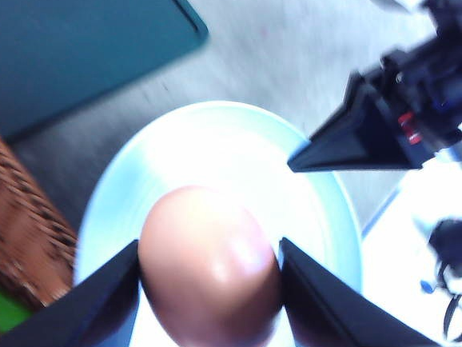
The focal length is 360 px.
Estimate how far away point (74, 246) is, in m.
0.24
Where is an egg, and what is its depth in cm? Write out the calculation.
Pixel: (210, 273)
Edge pixels: (141, 269), (278, 269)
Size in pixels = 278 - 141 = 137 px
Physical size ≈ 4.2 cm
Depth = focal length * physical size / size in pixels = 360 * 4.2 / 137 = 11.0 cm
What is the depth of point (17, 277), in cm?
26.2
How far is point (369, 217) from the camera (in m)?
0.41
